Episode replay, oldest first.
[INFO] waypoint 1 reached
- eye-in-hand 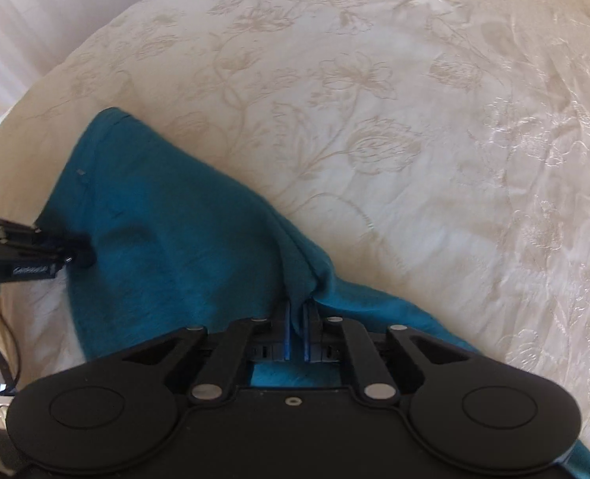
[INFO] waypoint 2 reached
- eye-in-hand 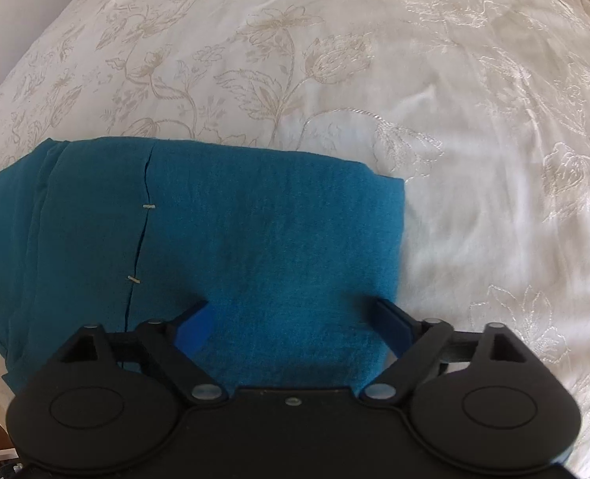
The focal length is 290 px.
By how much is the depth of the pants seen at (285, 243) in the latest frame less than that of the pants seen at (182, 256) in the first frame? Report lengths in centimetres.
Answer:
4.9
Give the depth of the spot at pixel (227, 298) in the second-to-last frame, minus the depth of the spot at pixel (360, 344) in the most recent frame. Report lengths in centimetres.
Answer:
4.3
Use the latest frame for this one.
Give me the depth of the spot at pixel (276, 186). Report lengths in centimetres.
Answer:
12.9
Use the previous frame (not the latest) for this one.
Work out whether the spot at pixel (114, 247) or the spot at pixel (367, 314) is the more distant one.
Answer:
spot at pixel (114, 247)
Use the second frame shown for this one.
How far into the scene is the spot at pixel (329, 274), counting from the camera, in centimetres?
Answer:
12.3
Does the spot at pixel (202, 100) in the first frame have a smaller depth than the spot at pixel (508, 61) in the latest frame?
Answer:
no
